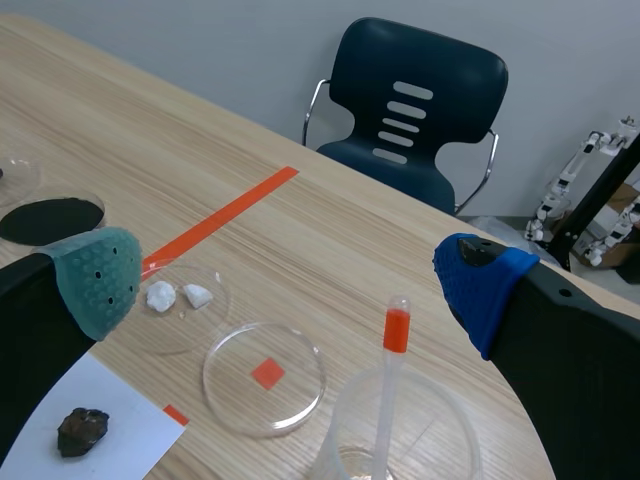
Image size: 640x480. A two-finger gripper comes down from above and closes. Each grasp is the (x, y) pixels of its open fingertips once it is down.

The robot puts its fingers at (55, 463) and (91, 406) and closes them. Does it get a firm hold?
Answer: Yes

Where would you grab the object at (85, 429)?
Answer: [[39, 463], [127, 411]]

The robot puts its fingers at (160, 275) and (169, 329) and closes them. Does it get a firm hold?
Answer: Yes

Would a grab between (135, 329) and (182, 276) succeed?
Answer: Yes

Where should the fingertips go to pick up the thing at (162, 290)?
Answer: [[147, 275], [178, 329]]

